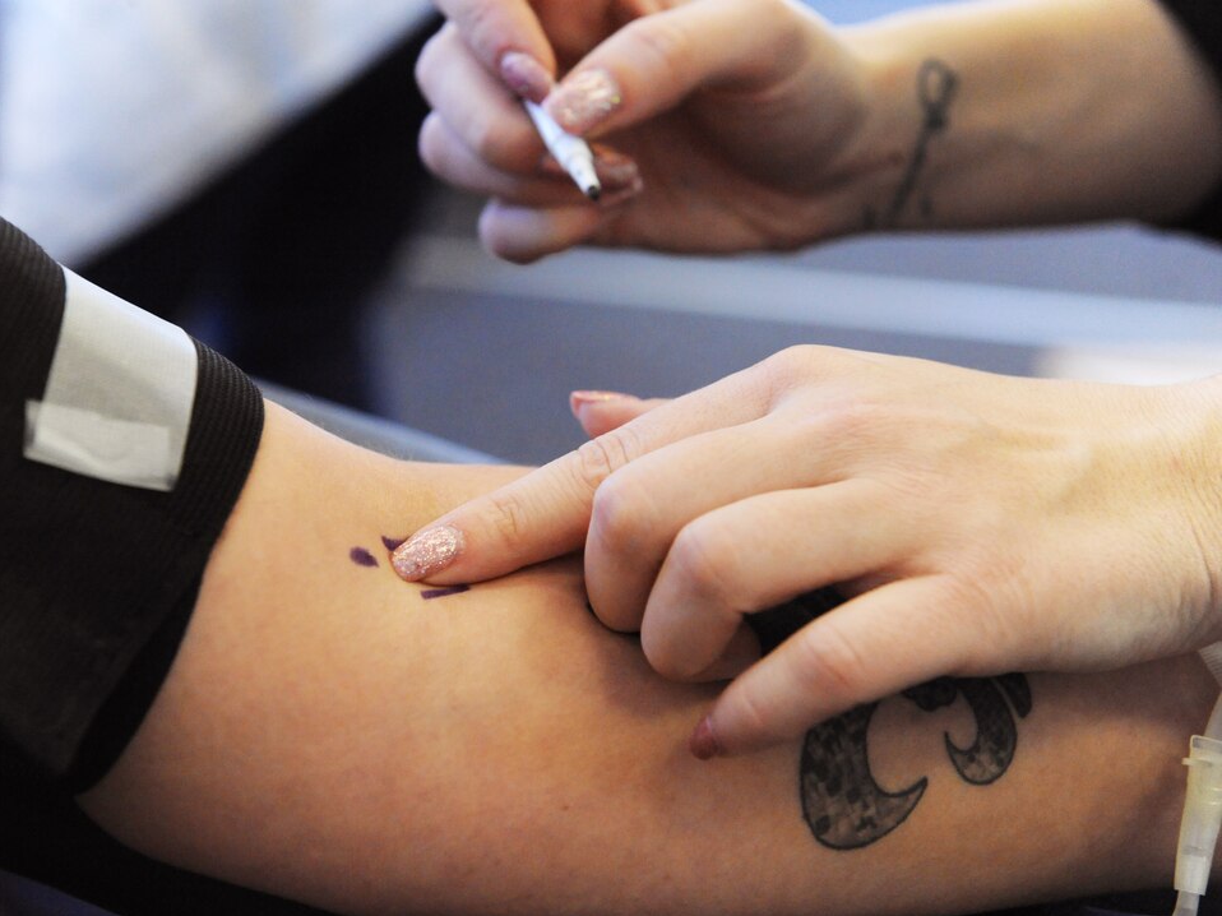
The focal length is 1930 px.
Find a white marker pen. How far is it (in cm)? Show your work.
Position in the image: (568, 151)
Edges: (526, 100), (600, 198)
Size in pixels = √((600 − 526)² + (198 − 100)²) = 123 px
Real size ≈ 2.7 cm
Distance from the camera = focal length × real size ÷ size in pixels = 1930 × 2.7 ÷ 123 = 42.4 cm
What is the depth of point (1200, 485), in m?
0.34
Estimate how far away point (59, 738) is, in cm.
28.4
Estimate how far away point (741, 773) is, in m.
0.33
